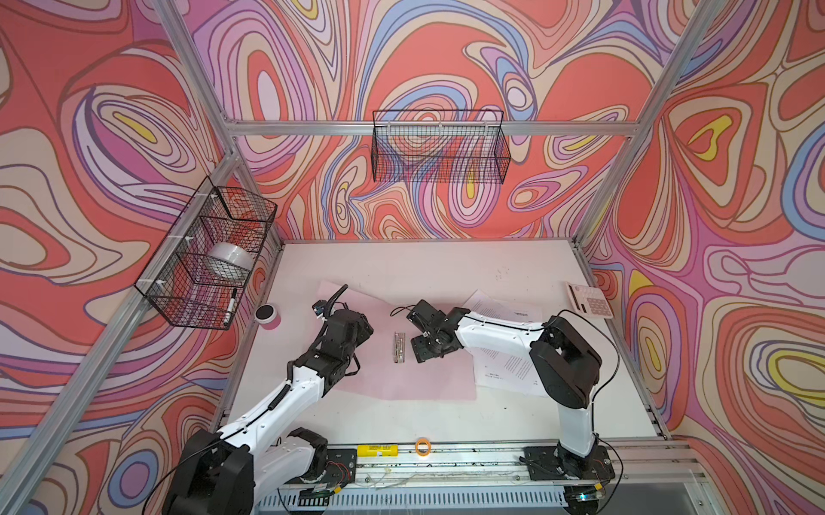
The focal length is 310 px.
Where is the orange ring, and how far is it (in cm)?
(425, 441), 77.5 cm
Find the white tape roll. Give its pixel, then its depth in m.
(230, 254), 0.734 m
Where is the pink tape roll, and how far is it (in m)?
(265, 314), 0.957 m
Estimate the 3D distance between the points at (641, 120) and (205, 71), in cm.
120.1
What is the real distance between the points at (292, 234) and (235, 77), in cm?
56.3
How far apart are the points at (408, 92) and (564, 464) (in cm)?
99.3
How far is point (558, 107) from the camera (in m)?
0.92
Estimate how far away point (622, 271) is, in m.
1.02
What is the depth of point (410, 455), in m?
0.77
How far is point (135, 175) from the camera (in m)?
0.63
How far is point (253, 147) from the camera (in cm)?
97.8
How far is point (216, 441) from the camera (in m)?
0.43
